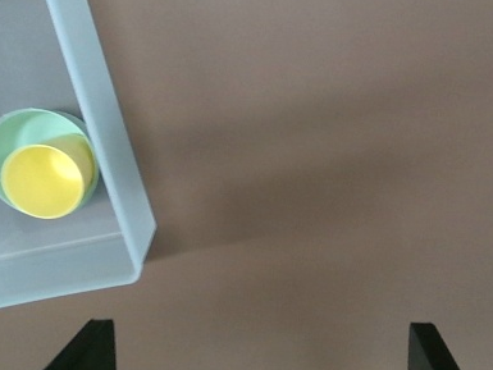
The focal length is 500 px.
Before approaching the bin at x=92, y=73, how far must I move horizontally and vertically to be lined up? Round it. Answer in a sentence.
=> The planar move that aligns the end effector with the bin at x=92, y=73 is 8 in to the left and 4 in up.
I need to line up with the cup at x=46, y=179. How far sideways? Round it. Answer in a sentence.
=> The horizontal offset in the image from the tool tip to the cup at x=46, y=179 is 10 in to the left.
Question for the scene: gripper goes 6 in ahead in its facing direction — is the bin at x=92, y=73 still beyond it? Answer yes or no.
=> yes
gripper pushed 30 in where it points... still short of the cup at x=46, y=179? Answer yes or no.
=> no
